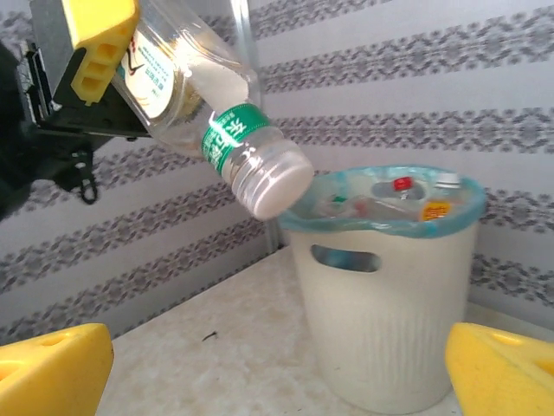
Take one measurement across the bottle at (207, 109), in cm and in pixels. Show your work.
True size ~ 12.5 cm
Opposite edges: (134, 33), (296, 200)
Apparent size = sqrt((296 - 134)**2 + (200 - 33)**2) = 233 px
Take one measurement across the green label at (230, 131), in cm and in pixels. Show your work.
True size ~ 3.7 cm
Opposite edges: (205, 157), (256, 106)
Apparent size = sqrt((256 - 205)**2 + (157 - 106)**2) = 72 px
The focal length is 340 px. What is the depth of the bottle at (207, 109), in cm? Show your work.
Depth = focal length * true size / apparent size = 340 * 12.5 / 233 = 18.2 cm
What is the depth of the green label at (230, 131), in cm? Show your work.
Depth = focal length * true size / apparent size = 340 * 3.7 / 72 = 17.5 cm
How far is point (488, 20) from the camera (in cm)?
51.7
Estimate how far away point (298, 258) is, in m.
0.460
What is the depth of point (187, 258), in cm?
89.6
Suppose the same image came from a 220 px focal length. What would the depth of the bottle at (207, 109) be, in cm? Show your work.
Depth = focal length * true size / apparent size = 220 * 12.5 / 233 = 11.8 cm
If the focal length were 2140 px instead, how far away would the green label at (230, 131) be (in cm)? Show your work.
Depth = focal length * true size / apparent size = 2140 * 3.7 / 72 = 110.0 cm
